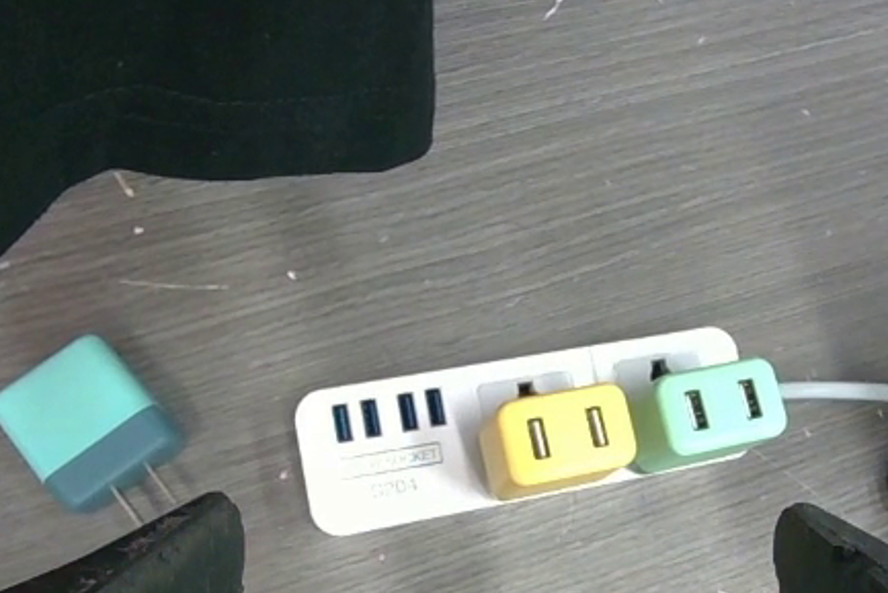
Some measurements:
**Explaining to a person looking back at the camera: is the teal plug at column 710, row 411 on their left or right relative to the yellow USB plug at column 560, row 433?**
left

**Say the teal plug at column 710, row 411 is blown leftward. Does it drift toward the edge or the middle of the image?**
the middle

